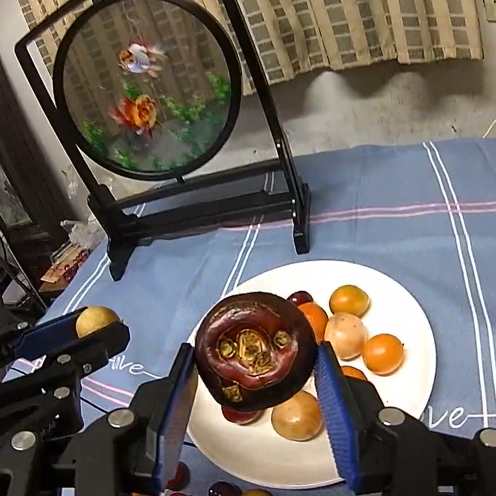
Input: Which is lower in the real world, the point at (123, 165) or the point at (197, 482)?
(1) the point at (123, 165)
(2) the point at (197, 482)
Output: (2) the point at (197, 482)
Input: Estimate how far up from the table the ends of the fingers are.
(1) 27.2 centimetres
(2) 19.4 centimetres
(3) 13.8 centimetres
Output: (2) 19.4 centimetres
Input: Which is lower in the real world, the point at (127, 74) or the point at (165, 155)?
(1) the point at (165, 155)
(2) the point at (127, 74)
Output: (1) the point at (165, 155)
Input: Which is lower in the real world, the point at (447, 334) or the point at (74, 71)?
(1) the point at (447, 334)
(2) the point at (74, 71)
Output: (1) the point at (447, 334)
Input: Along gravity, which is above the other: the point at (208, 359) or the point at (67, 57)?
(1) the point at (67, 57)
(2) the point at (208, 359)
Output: (1) the point at (67, 57)
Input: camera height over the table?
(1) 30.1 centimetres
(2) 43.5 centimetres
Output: (1) 30.1 centimetres
